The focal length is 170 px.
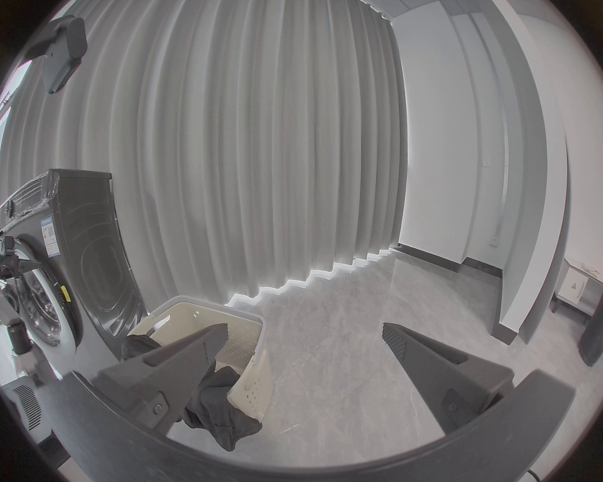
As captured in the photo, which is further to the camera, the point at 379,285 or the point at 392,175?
the point at 392,175

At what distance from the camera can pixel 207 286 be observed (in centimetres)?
91.3

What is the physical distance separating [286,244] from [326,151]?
2.222ft

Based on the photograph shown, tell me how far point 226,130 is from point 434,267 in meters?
1.952

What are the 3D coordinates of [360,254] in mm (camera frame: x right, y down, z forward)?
(533, 127, 1472)

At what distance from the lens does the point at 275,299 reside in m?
1.041

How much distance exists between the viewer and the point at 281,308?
3.162ft

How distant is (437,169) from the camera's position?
1.229 m

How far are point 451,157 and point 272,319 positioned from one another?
1.914 meters

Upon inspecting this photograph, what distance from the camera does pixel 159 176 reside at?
1.975 feet

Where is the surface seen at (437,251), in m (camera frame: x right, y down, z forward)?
(1.347, 0.101, 1.381)

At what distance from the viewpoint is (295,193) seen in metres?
1.008

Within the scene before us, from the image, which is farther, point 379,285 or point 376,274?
point 376,274

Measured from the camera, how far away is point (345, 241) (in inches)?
52.17

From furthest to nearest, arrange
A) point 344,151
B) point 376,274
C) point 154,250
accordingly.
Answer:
point 376,274
point 344,151
point 154,250

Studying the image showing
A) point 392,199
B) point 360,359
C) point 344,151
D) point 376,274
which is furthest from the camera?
point 392,199

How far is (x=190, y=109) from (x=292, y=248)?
0.989 metres

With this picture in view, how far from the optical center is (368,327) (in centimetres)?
78.6

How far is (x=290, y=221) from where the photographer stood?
106.0cm

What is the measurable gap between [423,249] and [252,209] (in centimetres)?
168.0

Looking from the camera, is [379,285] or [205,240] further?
[379,285]

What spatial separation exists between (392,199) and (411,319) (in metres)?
1.162

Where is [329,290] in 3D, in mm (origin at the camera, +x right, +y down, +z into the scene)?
(193, 342, 1134)
